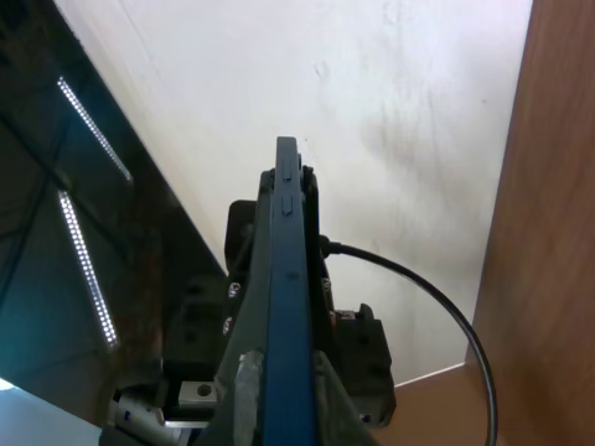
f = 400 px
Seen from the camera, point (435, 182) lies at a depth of 0.502m.
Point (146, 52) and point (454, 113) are 0.312m apart.
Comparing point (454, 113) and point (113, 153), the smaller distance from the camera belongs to point (454, 113).
